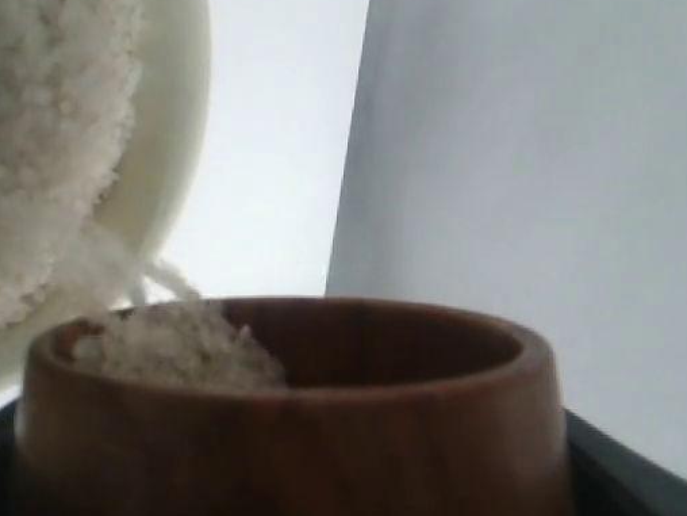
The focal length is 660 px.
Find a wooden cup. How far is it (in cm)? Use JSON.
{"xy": [390, 493], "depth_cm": 6.7}
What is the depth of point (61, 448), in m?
0.076
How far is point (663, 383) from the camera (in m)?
0.316
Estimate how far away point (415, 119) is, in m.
0.381
